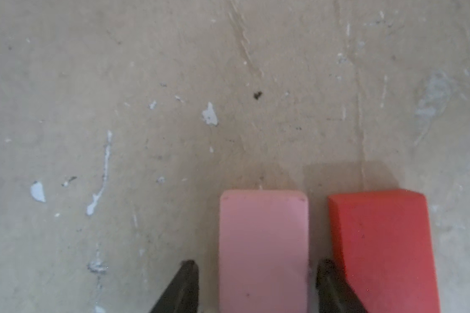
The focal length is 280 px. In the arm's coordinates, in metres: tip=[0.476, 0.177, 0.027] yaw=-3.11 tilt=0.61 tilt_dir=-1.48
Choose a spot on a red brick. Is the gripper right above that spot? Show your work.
Red brick: at (386, 259)
Spot straight below the gripper: (253, 278)
Gap right in the image ≈ 0.040 m
Gap up in the image ≈ 0.008 m
Image right, in the arm's axes = (cos(yaw), sin(yaw)) = (cos(-3.11), sin(-3.11)) = (-1.000, -0.032)
Image up, in the arm's axes = (-sin(yaw), cos(yaw)) = (0.032, -1.000)
Move = gap right × image right + gap up × image up = 0.040 × (-1.000, -0.032) + 0.008 × (0.032, -1.000) = (-0.040, -0.009) m
Target = tip + move = (0.476, 0.177) + (-0.040, -0.009) = (0.436, 0.168) m
Length of the move = √((-0.040)² + (-0.009)²) = 0.041 m
Lined up (within 0.02 m)? 0.041 ≥ 0.02, so no
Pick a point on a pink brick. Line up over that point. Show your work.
Pink brick: at (263, 236)
Spot straight below the gripper: (253, 278)
Gap right in the image ≈ 0.003 m
Gap up in the image ≈ 0.015 m
Image right, in the arm's axes = (cos(yaw), sin(yaw)) = (cos(-3.11), sin(-3.11)) = (-1.000, -0.032)
Image up, in the arm's axes = (-sin(yaw), cos(yaw)) = (0.032, -1.000)
Move = gap right × image right + gap up × image up = 0.003 × (-1.000, -0.032) + 0.015 × (0.032, -1.000) = (-0.003, -0.015) m
Target = tip + move = (0.476, 0.177) + (-0.003, -0.015) = (0.473, 0.162) m
Length of the move = √((-0.003)² + (-0.015)²) = 0.015 m
Lined up before moving (within 0.02 m)? 0.015 < 0.02, so yes
